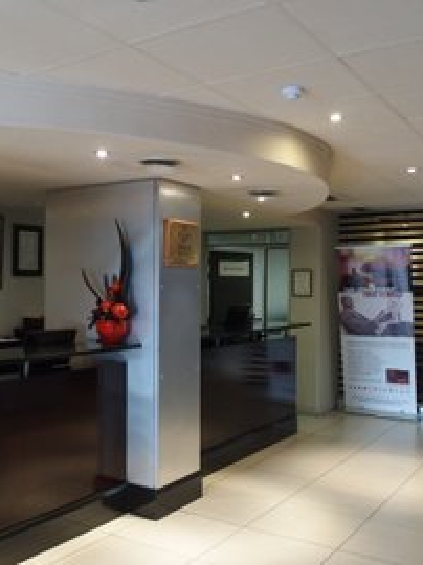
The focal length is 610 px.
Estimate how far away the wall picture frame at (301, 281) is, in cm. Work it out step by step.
Edge pixels: (301, 268), (301, 297)
Actual size: about 37.7 cm
Size in the image = 297 - 268 = 29 px
Depth = focal length * actual size / size in the image = 610 * 37.7 / 29 = 793.0 cm
